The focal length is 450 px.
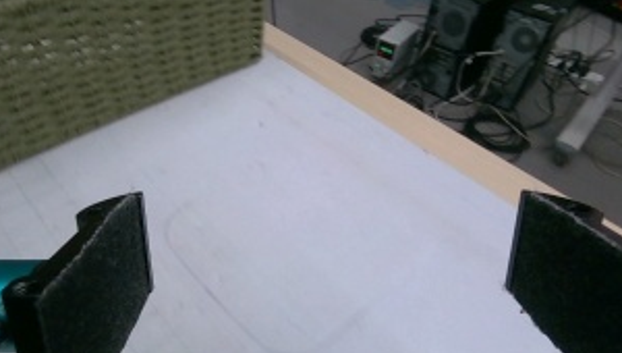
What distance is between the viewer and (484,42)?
160.3 cm

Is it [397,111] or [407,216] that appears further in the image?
[397,111]

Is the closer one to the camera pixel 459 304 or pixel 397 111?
pixel 459 304

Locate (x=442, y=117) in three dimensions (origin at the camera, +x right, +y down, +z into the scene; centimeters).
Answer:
(45.0, -20.2, 159.5)

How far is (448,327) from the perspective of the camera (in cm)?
28.1

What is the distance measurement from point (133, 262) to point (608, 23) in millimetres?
2788

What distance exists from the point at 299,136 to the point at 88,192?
181 mm

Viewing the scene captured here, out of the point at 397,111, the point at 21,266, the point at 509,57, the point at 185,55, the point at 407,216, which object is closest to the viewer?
the point at 21,266

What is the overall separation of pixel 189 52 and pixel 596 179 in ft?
4.728

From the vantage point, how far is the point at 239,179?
355 millimetres

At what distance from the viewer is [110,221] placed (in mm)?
78

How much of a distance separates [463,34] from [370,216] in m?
1.354

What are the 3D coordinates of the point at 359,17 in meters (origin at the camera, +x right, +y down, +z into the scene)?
(0.224, -0.741, 2.167)

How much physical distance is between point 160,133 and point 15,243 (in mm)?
145

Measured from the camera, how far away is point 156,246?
29.9cm

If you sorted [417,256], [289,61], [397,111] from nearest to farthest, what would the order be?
[417,256] < [397,111] < [289,61]

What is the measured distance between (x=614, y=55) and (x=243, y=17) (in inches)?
85.03

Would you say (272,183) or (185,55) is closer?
(272,183)

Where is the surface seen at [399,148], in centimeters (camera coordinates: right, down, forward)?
(7.7, -2.4, 40.7)

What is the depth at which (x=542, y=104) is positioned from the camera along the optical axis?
5.690 ft

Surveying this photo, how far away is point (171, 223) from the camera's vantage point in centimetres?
31.5

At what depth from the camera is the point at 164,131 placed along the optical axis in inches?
15.27

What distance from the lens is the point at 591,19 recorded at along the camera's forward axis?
2333 mm
